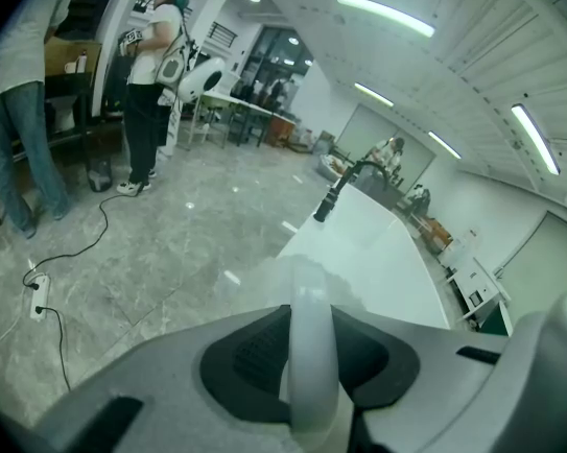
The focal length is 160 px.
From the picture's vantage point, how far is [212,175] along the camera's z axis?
5.398 feet

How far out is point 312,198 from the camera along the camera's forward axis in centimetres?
224.8

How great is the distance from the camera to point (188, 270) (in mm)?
809

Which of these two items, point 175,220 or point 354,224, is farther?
point 354,224

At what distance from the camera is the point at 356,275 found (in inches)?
42.86

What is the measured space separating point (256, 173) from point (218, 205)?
97.7cm

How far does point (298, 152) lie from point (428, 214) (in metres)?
4.574

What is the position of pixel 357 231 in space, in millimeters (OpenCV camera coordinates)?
(686, 43, 1368)

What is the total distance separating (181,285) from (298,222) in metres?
1.164

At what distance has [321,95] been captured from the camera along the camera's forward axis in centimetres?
412.2

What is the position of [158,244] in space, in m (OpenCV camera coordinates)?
(-0.758, 0.107, 0.836)

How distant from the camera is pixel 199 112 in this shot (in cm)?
225.3

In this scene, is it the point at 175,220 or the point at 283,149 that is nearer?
the point at 175,220

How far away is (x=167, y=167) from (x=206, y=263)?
124.0 centimetres

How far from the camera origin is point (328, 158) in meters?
3.568

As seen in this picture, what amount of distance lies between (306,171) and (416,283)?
2.984m

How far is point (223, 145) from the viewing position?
2.422m

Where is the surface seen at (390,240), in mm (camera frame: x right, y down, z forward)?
(912, 122, 1180)

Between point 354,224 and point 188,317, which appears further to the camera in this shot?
point 354,224

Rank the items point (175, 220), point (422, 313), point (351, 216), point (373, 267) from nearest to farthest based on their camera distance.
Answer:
point (422, 313) < point (175, 220) < point (373, 267) < point (351, 216)

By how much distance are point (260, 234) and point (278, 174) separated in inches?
57.14

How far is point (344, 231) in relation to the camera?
139.9cm

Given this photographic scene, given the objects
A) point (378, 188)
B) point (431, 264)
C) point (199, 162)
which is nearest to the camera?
point (199, 162)
